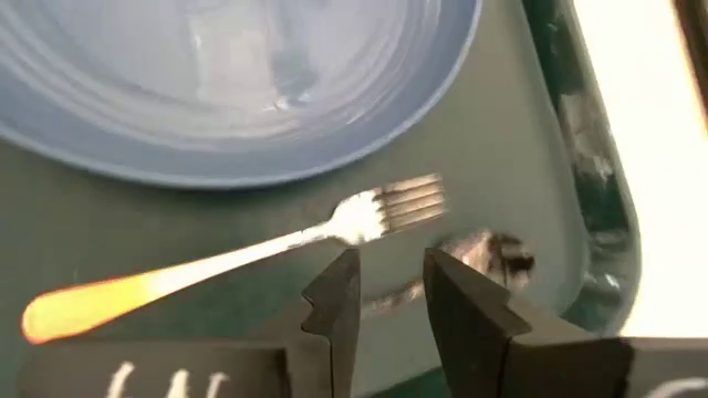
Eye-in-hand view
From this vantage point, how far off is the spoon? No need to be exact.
0.18 meters
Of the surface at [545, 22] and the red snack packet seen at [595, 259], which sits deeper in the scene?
Not in this picture
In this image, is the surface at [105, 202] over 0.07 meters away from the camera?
Yes
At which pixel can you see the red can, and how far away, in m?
Not in frame
